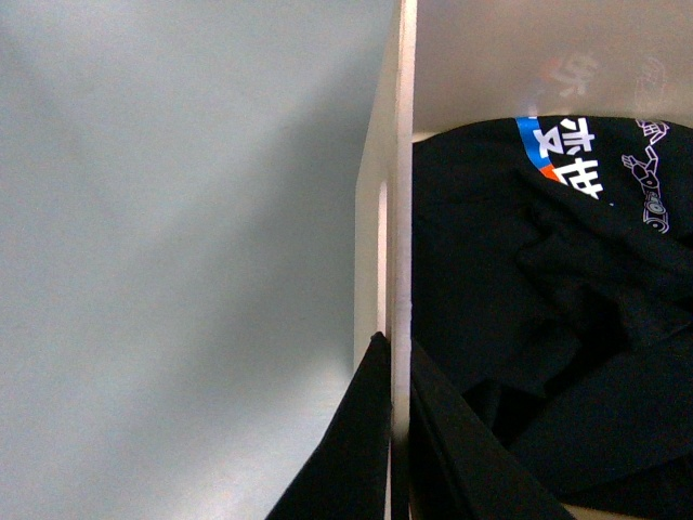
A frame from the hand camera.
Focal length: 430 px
- deeper of pixel column 108, row 273 and pixel column 528, row 93: Pixel column 108, row 273
- farther one between pixel column 169, row 116 and pixel column 475, row 446: Pixel column 169, row 116
- viewer distance to pixel column 208, row 107: 36.3 centimetres
- pixel column 22, row 77 distance from lens: 35.3 centimetres
